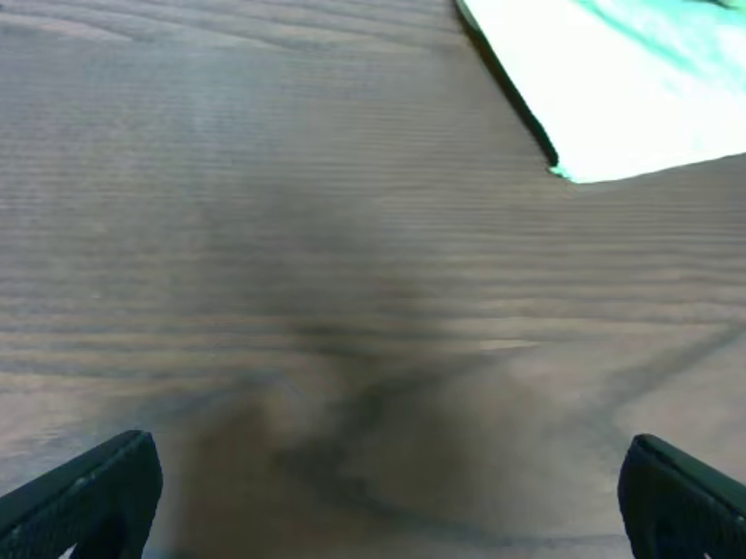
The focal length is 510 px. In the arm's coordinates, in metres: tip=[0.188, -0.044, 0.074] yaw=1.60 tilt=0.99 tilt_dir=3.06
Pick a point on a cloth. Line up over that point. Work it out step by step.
Cloth: pixel (665, 84)
Going straight down, the gripper lands at: (335, 507)
Error right in the picture ≈ 0.191 m
Error up in the picture ≈ 0.248 m
Picture right, in the arm's axes = (cos(yaw), sin(yaw)) = (cos(1.60), sin(1.60)) = (-0.029, 1.000)
Picture up, in the arm's axes = (-sin(yaw), cos(yaw)) = (-1.000, -0.029)
Move = error right · picture right + error up · picture up = 0.191 · (-0.029, 1.000) + 0.248 · (-1.000, -0.029) = (-0.254, 0.184) m
New position = tip + move = (0.188, -0.044) + (-0.254, 0.184) = (-0.066, 0.140) m
Length of the move = √((-0.254)² + 0.184²) = 0.314 m
Lined up to begin with (within 0.02 m)? 0.314 ≥ 0.02, so no
